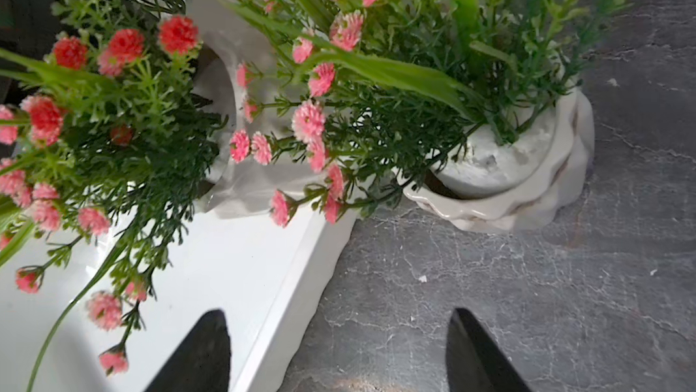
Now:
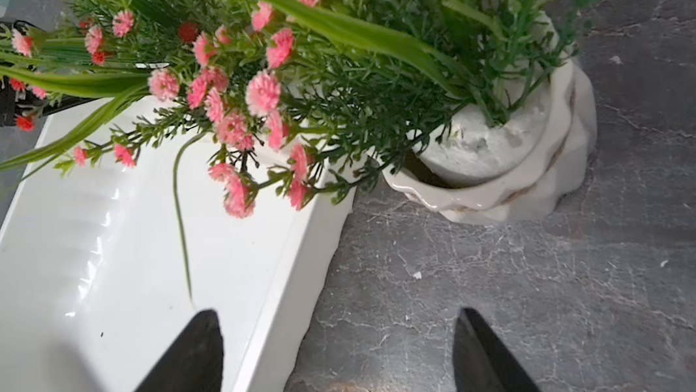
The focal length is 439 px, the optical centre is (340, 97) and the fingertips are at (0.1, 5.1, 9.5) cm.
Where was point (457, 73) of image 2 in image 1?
[473, 99]
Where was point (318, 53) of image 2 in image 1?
[352, 82]
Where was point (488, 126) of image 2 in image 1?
[497, 144]
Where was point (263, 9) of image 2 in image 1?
[304, 44]
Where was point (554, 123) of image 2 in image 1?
[559, 143]
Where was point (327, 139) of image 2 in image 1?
[358, 160]
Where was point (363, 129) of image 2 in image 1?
[392, 151]
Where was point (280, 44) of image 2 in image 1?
[322, 76]
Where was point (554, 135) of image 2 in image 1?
[558, 154]
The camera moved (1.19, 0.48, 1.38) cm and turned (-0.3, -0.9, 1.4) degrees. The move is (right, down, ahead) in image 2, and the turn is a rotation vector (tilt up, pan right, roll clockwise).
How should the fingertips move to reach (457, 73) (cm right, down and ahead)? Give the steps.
Same point in image 1: (473, 99)
Lens distortion: small
With the camera's turn undone = (473, 99) rotated by (0.3, 0.9, -1.4) degrees = (481, 93)
Disparity in x = 481 - 457 = 24 px
Pixels from centre = 481 - 340 = 141 px
Depth = (focal length × move right - pixels from centre × move ahead) / disparity = (439 × 1.19 - 141 × 1.38) / 24 = (522.41 - 194.58) / 24 = 327.83 / 24 = 13.7 cm
Right of the camera = (x - centre x) × depth / focal length = (457 - 340) × 13.7 / 439 = 3.7 cm
Down from the camera = (y - centre y) × depth / focal length = (73 - 97) × 13.7 / 439 = -0.7 cm
From the fingertips = (right, down, depth) - fingertips = (3.7, -0.7, 13.7) - (0.1, 5.1, 9.5) = (3.6, -5.8, 4.2) cm
Would the fingertips close on that exact spot? no
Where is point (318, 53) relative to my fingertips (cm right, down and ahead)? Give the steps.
Same point in image 1: (352, 82)
Lens distortion: small
With the camera's turn undone = (352, 82) rotated by (0.3, 0.9, -1.4) degrees = (359, 79)
Disparity in x = 359 - 318 = 41 px
Pixels from centre = 359 - 340 = 19 px
Depth = (focal length × move right - pixels from centre × move ahead) / disparity = (439 × 1.19 - 19 × 1.38) / 41 = (522.41 - 26.22) / 41 = 496.19 / 41 = 12.1 cm
Right of the camera = (x - centre x) × depth / focal length = (318 - 340) × 12.1 / 439 = -0.6 cm
Down from the camera = (y - centre y) × depth / focal length = (53 - 97) × 12.1 / 439 = -1.2 cm
From the fingertips = (right, down, depth) - fingertips = (-0.6, -1.2, 12.1) - (0.1, 5.1, 9.5) = (-0.7, -6.3, 2.6) cm
Would the fingertips close on that exact spot? no
